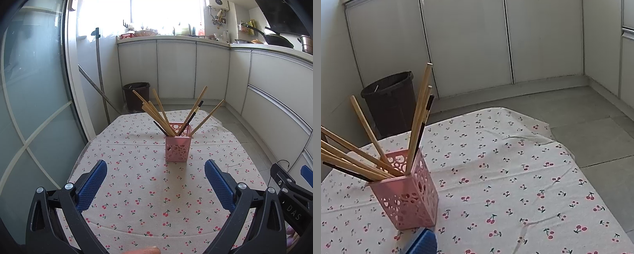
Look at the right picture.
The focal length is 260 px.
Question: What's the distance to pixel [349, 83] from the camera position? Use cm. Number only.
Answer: 115.5

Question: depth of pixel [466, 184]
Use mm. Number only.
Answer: 439

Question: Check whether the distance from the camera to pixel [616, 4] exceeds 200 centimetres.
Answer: no

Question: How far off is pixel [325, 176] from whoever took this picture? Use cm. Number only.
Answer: 83.2

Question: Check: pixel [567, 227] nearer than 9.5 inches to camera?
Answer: no

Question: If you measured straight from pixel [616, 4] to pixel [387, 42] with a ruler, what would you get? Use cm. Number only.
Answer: 107.1

